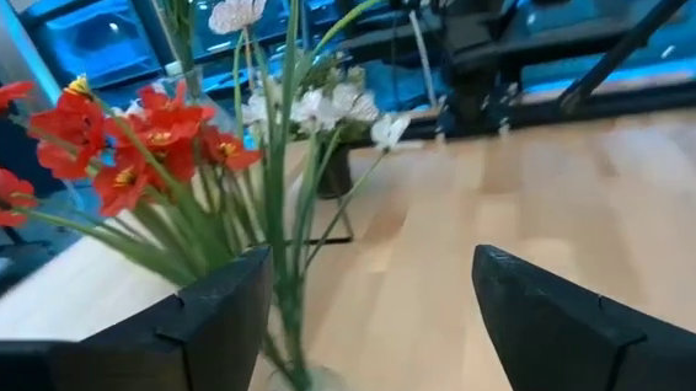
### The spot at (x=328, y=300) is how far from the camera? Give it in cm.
about 44.0 centimetres

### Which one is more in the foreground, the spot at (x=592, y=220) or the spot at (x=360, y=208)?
the spot at (x=592, y=220)

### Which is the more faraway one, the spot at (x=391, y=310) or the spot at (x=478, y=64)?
the spot at (x=478, y=64)

